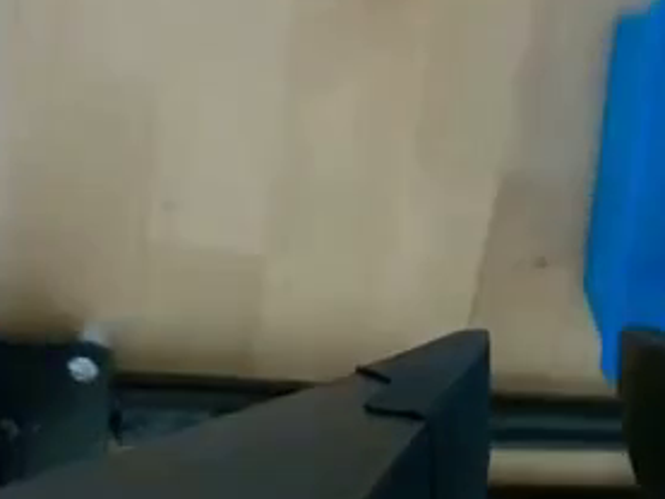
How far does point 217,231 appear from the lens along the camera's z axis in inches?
13.42

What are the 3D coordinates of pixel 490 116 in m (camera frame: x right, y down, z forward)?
(0.070, -0.059, 0.335)

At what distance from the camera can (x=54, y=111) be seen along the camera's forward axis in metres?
0.314

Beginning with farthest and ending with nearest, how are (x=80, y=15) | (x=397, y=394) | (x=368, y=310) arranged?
(x=368, y=310) > (x=80, y=15) > (x=397, y=394)

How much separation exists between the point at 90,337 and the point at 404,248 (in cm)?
13.9

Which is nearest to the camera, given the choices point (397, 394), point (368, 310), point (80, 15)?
point (397, 394)

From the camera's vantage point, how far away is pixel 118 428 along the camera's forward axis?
352 millimetres

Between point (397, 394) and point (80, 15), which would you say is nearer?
point (397, 394)

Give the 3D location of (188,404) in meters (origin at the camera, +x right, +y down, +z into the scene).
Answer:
(-0.060, 0.067, 0.353)

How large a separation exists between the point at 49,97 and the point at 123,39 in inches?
1.39

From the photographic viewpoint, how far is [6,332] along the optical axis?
0.347 meters

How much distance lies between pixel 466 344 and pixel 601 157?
0.273 metres

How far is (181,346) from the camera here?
0.360 meters

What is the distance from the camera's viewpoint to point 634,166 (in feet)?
1.055

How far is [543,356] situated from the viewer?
38.8 centimetres

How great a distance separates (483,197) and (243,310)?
0.388 ft

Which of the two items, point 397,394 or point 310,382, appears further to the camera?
point 310,382

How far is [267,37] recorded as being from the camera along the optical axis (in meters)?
0.312

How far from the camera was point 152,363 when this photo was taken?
361 mm

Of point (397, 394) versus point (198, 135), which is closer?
point (397, 394)

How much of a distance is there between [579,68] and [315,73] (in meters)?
0.116

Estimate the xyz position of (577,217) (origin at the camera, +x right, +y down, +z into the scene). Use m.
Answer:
(0.117, -0.016, 0.359)

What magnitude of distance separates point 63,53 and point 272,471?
28.6 cm
